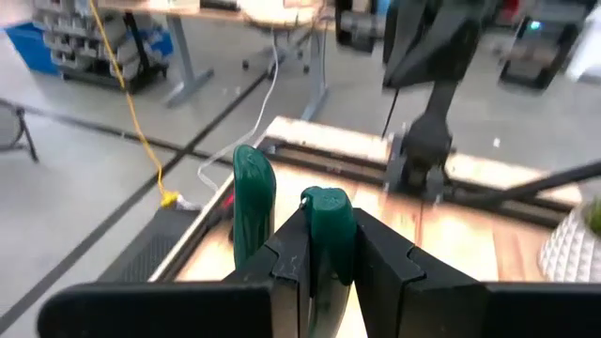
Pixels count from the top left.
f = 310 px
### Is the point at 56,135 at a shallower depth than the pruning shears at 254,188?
no

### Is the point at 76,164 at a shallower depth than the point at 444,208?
no

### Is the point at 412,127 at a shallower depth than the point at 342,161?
yes

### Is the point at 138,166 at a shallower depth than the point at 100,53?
yes

